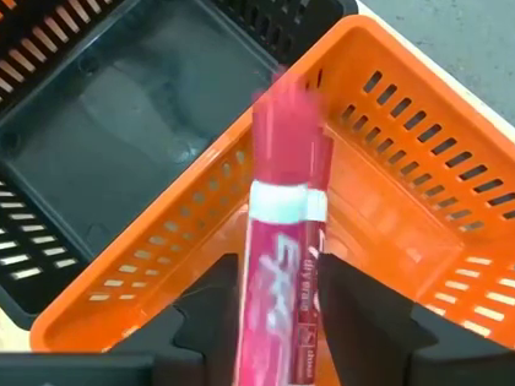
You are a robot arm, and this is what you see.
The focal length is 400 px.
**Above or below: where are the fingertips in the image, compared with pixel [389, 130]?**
below

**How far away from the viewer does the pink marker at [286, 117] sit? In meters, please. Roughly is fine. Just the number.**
0.11

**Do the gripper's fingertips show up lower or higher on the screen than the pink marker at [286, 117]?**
lower

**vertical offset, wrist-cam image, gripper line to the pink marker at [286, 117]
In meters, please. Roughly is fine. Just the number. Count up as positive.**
0.04

